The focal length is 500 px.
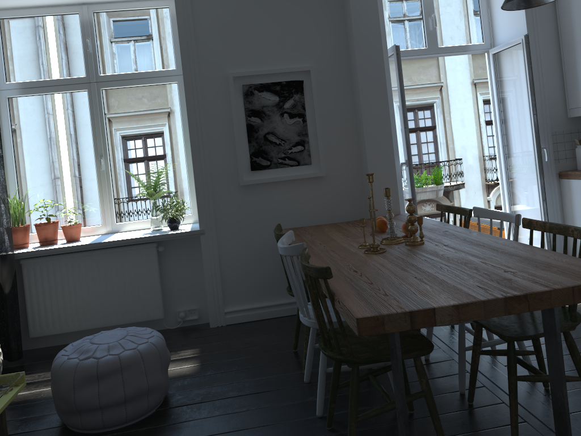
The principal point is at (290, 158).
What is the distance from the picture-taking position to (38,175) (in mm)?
4220

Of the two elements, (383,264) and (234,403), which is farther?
(234,403)

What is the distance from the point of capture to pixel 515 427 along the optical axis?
2013mm

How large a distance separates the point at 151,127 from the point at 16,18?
4.70 feet

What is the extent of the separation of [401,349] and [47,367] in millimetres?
2650

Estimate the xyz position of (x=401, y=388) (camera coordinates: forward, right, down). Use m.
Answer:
(1.71, 0.38, 0.78)

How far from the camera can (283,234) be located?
9.48 ft

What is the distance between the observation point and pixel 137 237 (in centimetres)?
385

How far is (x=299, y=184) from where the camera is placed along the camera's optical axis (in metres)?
4.02

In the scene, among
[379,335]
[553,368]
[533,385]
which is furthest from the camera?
[533,385]

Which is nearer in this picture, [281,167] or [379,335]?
[379,335]

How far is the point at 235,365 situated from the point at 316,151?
1726mm

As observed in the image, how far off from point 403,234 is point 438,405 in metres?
0.97

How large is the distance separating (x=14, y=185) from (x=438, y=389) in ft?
11.8

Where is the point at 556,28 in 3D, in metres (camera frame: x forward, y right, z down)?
(4.33, 2.30, -1.12)

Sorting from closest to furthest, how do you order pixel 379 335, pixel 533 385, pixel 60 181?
pixel 379 335 < pixel 533 385 < pixel 60 181

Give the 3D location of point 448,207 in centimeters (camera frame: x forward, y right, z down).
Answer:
(334, 106, 33)

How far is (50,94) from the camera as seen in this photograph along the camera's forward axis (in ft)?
13.9

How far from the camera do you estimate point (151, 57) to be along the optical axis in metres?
4.35

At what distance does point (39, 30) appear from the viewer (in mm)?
4236

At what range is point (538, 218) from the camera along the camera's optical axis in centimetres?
1348

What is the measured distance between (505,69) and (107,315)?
49.7ft

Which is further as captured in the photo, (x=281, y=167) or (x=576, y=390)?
(x=281, y=167)
